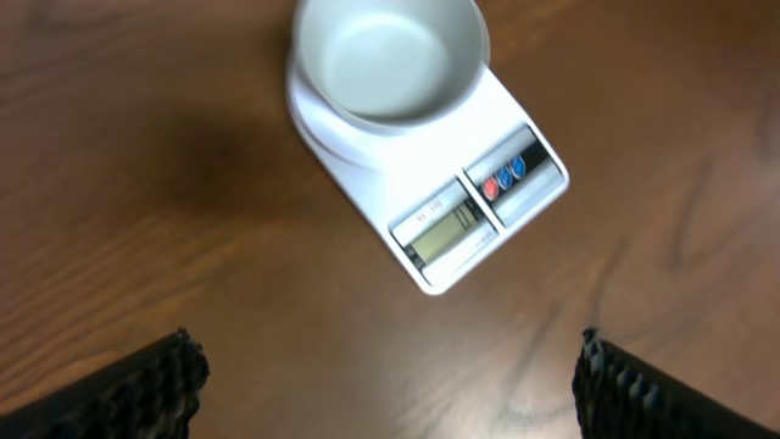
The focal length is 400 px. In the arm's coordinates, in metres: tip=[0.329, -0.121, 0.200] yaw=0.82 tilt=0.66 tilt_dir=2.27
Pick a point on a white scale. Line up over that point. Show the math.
White scale: at (447, 182)
Where the gripper would land: (366, 318)
Offset right in the picture ≈ 0.057 m
Offset up in the picture ≈ 0.101 m
Picture right, in the arm's axes = (cos(yaw), sin(yaw)) = (cos(0.82), sin(0.82)) = (0.682, 0.731)
Picture up, in the arm's axes = (-sin(yaw), cos(yaw)) = (-0.731, 0.682)
Move = offset right × picture right + offset up × picture up = 0.057 × (0.682, 0.731) + 0.101 × (-0.731, 0.682) = (-0.035, 0.111) m
Goal = tip + move = (0.329, -0.121) + (-0.035, 0.111) = (0.294, -0.010) m
Length of the move = √((-0.035)² + 0.111²) = 0.116 m
Lined up already (within 0.02 m)? 0.116 ≥ 0.02, so no
